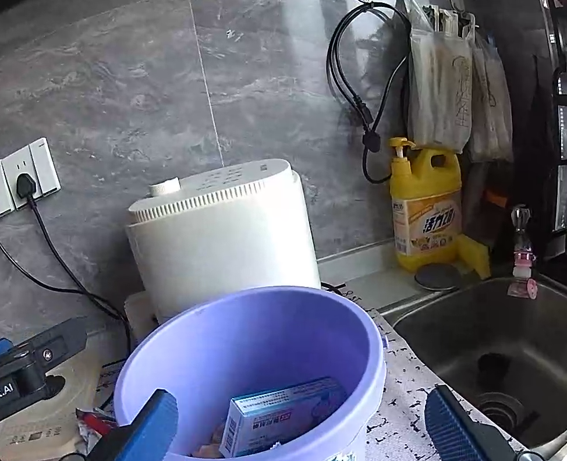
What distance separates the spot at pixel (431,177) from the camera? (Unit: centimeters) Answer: about 58.0 centimeters
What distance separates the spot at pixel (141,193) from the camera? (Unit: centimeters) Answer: about 52.7 centimeters
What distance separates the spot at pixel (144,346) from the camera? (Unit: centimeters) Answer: about 26.7 centimeters
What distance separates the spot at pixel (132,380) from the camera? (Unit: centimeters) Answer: about 23.5 centimeters
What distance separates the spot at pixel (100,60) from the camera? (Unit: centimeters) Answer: about 45.5 centimeters
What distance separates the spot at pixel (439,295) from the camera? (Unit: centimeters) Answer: about 54.7 centimeters
